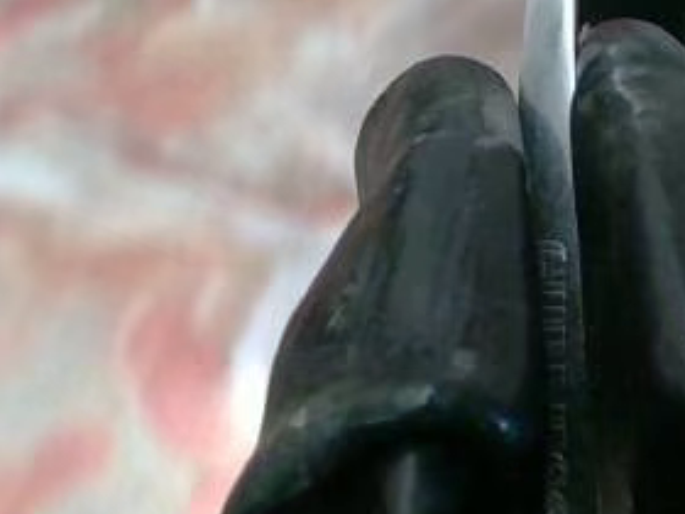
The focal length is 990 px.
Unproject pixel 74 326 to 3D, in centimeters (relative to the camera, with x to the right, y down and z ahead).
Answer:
(-7.4, 1.9, 29.5)

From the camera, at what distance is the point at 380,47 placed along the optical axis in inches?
15.51

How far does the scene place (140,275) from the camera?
307 millimetres

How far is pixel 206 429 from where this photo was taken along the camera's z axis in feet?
0.874

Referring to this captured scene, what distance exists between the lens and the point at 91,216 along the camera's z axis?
1.075 feet

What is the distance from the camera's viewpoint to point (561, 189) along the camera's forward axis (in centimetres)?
8.2

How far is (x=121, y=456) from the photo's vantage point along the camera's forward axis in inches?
10.36

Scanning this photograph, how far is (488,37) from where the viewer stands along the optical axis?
39.8 centimetres

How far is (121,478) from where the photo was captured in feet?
0.848

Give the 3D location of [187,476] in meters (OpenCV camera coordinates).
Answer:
(-0.037, 0.053, 0.258)

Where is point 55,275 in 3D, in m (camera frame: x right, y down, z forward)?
(-0.083, 0.005, 0.309)

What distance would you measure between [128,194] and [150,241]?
0.082 feet

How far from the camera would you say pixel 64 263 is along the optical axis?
313 mm
